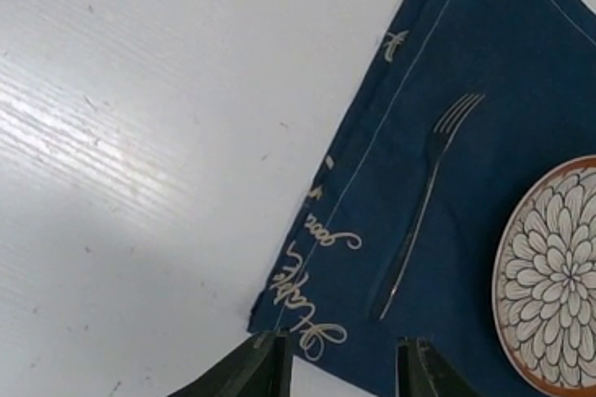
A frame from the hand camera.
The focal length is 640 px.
from the fingertips, is the metal fork at (442, 134) under 0.2 m away
1) No
2) Yes
1) No
